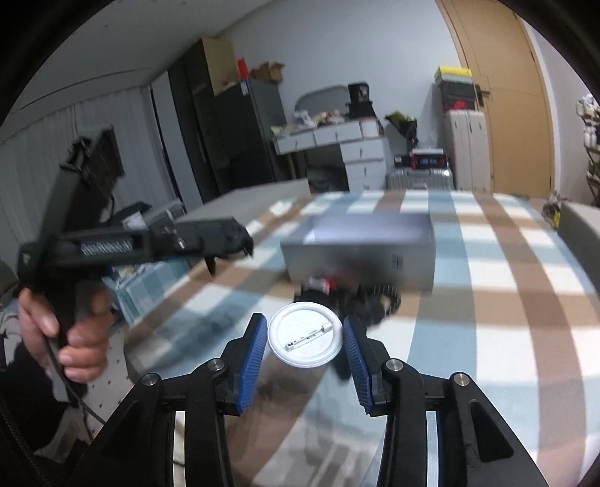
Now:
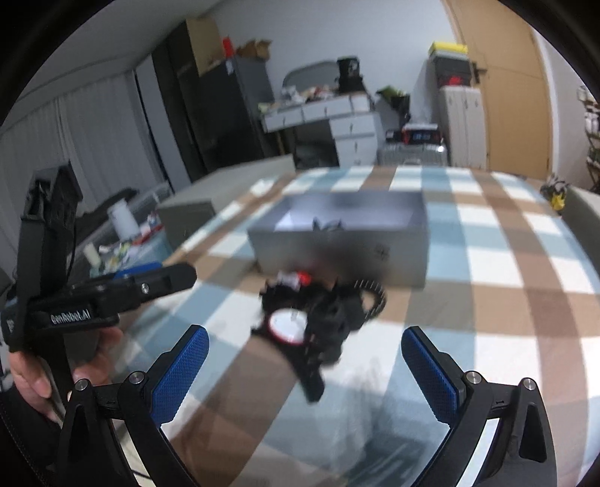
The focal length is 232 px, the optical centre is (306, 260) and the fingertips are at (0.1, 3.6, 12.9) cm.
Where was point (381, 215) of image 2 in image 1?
[395, 232]
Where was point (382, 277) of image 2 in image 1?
[397, 283]
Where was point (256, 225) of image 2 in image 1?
[287, 239]
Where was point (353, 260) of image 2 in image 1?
[373, 268]
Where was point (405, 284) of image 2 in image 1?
[416, 288]
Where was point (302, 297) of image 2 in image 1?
[331, 299]
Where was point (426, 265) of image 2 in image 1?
[434, 273]
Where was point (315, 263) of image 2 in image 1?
[340, 271]
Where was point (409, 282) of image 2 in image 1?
[420, 286]
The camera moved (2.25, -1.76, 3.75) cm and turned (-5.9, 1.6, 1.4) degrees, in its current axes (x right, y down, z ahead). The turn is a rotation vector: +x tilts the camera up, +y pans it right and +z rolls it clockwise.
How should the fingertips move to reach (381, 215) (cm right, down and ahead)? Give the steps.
In image 1: (395, 232)
Lens distortion: small
Corrected for the turn = (395, 232) rotated by (5.9, -1.6, -1.4) degrees = (388, 206)
Disparity in y = 206 - 215 = -9 px, too small to triangulate
Depth: about 26.8 cm
Right of the camera: about 9.1 cm
Down from the camera: about -5.5 cm
From the fingertips = (right, down, depth) - fingertips = (9.1, -5.5, 26.8) - (0.1, 3.6, 12.9) = (9.0, -9.1, 13.9) cm
Would closing now pinch that exact spot? no
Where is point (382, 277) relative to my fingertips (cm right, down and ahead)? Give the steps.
In image 1: (397, 283)
Lens distortion: small
Corrected for the turn = (397, 283) rotated by (5.9, -1.6, -1.4) degrees = (389, 257)
Disparity in y = 257 - 277 = -20 px
Pixels from centre = 257 - 260 = -3 px
Depth = (focal length * move down - pixels from centre * move ahead) / disparity = (232 * (-1.76) - (-3) * 3.75) / (-20) = (-408.32 - (-11.25)) / (-20) = -397.07 / (-20) = 19.9 cm
Right of the camera: about 6.7 cm
Down from the camera: about 1.6 cm
From the fingertips = (right, down, depth) - fingertips = (6.7, 1.6, 19.9) - (0.1, 3.6, 12.9) = (6.6, -2.0, 7.0) cm
Would closing now pinch that exact spot? no
